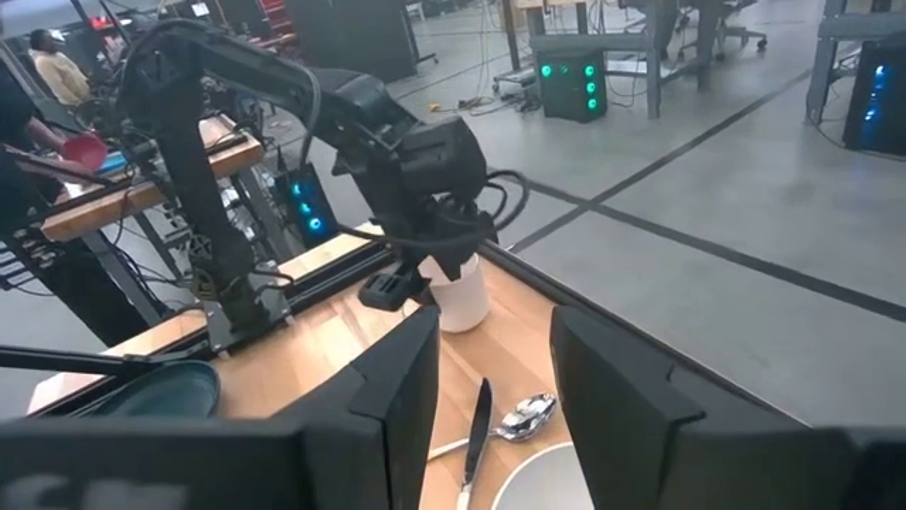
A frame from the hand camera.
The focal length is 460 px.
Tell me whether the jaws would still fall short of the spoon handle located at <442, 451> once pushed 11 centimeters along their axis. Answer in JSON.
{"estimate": true}
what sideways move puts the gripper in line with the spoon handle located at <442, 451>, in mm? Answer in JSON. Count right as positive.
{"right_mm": -21}
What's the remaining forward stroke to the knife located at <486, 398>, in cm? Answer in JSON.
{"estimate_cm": 31.7}
